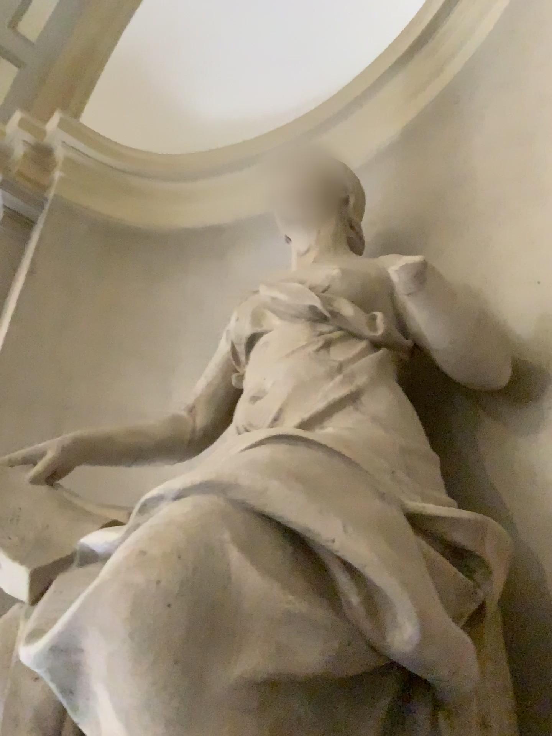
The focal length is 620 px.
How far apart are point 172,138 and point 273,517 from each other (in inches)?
150

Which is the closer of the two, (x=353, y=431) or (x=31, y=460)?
(x=353, y=431)

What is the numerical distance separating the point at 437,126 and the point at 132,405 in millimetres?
2054

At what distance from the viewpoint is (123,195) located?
392cm

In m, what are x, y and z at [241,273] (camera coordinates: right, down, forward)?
(-0.21, -0.54, 3.57)

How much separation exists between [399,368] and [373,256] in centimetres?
76

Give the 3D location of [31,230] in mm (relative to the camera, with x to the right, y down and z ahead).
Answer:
(-1428, -792, 3590)

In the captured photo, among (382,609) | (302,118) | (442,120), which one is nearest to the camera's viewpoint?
(382,609)

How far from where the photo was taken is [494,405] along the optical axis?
2.12 meters

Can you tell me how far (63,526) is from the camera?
1.61 metres

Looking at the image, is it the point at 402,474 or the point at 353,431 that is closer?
the point at 402,474

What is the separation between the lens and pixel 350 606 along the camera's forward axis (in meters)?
1.06

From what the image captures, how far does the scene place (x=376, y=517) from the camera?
3.92 feet

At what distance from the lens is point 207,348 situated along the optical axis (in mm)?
3303

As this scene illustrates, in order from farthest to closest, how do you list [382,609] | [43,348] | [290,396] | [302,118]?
[302,118]
[43,348]
[290,396]
[382,609]

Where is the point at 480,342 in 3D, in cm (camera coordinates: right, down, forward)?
(59, -7, 180)

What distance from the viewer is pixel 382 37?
377 cm

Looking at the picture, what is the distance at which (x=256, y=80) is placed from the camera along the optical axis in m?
4.30

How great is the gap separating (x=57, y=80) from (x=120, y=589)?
4172 mm

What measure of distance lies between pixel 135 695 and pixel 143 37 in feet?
15.3

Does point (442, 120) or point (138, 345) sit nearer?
point (442, 120)

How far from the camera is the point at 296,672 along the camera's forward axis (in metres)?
0.97

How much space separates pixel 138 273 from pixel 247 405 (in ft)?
6.84
